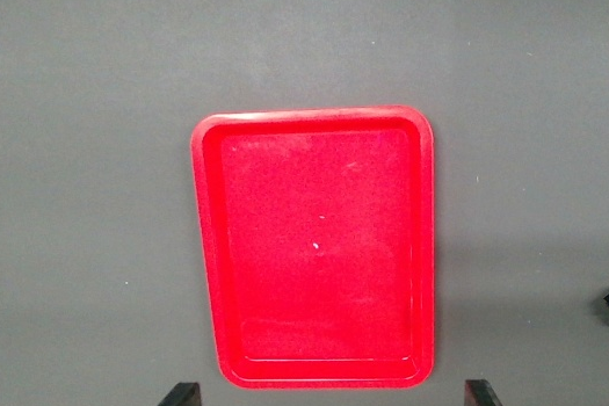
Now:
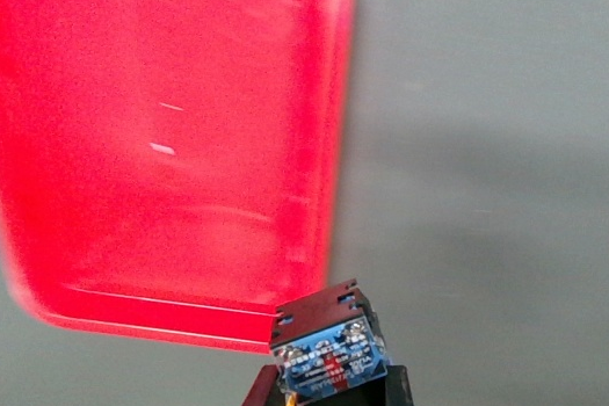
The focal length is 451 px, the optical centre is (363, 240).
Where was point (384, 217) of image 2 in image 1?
[470, 270]
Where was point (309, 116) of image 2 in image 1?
[411, 209]
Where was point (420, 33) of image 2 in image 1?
[475, 147]
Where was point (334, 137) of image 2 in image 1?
[429, 220]
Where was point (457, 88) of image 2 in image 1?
[505, 176]
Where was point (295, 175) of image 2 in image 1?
[405, 250]
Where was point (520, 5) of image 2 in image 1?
[534, 120]
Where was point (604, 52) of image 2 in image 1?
[596, 138]
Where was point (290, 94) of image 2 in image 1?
[398, 197]
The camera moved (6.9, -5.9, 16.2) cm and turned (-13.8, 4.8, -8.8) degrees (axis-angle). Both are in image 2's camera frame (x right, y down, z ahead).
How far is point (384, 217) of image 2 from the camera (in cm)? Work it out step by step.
Same point in image 1: (470, 270)
Lens distortion: small
Corrected for the turn = (470, 270) rotated by (13.8, -4.8, 8.8) degrees = (434, 174)
Disparity in x = 434 - 384 = 50 px
Pixels from centre = 434 - 363 = 71 px
Depth = (focal length · move right - pixels from centre · move ahead) / disparity = (451 · 6.9 - 71 · 16.2) / 50 = (3111.9 - 1150.2) / 50 = 1961.7 / 50 = 39.2 cm
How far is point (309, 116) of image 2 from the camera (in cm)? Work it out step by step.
Same point in image 1: (411, 209)
Lens distortion: small
Corrected for the turn = (411, 209) rotated by (13.8, -4.8, 8.8) degrees = (387, 102)
Disparity in x = 387 - 309 = 78 px
Pixels from centre = 387 - 363 = 24 px
Depth = (focal length · move right - pixels from centre · move ahead) / disparity = (451 · 6.9 - 24 · 16.2) / 78 = (3111.9 - 388.8) / 78 = 2723.1 / 78 = 34.9 cm
